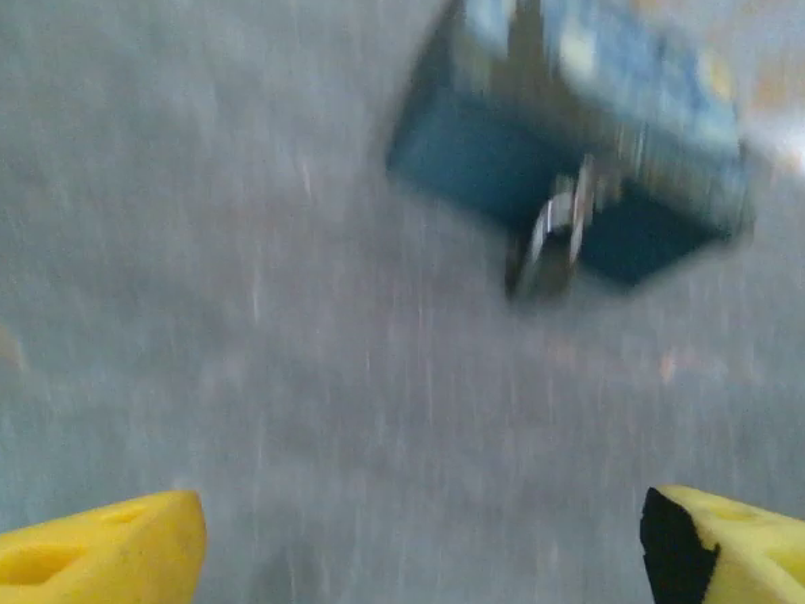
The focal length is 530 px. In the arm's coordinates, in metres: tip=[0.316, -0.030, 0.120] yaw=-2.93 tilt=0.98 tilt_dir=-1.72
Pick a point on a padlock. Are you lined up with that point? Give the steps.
Padlock: at (554, 237)
Going straight down, the gripper lands at: (274, 541)
Offset right in the picture ≈ 0.115 m
Offset up in the picture ≈ 0.138 m
Picture right, in the arm's axes = (cos(yaw), sin(yaw)) = (cos(-2.93), sin(-2.93)) = (-0.978, -0.210)
Picture up, in the arm's axes = (-sin(yaw), cos(yaw)) = (0.210, -0.978)
Move = offset right · picture right + offset up · picture up = 0.115 · (-0.978, -0.210) + 0.138 · (0.210, -0.978) = (-0.083, -0.159) m
New position = tip + move = (0.316, -0.030) + (-0.083, -0.159) = (0.233, -0.189) m
Length of the move = √((-0.083)² + (-0.159)²) = 0.179 m
Lined up (within 0.02 m)? 0.179 ≥ 0.02, so no
